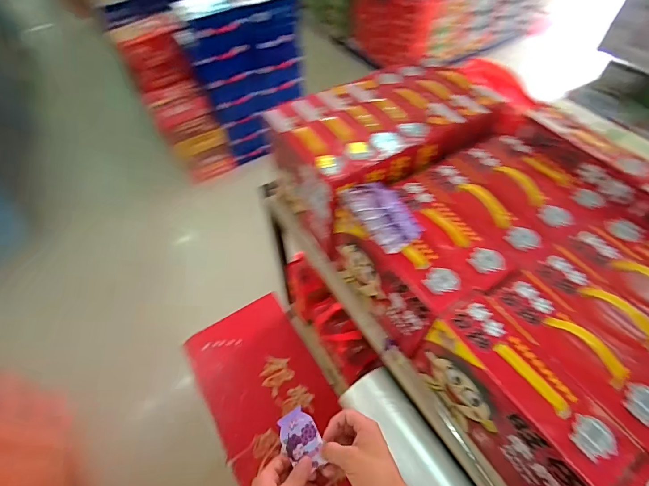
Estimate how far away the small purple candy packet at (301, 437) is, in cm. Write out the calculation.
Edges: (301, 408), (313, 465)
Physical span ≈ 8.2 cm
Span in the image = √((313 - 301)² + (465 - 408)²) = 58 px
Focal length ≈ 350 px
Depth = focal length × physical span / span in the image = 350 × 8.2 / 58 = 49.5 cm
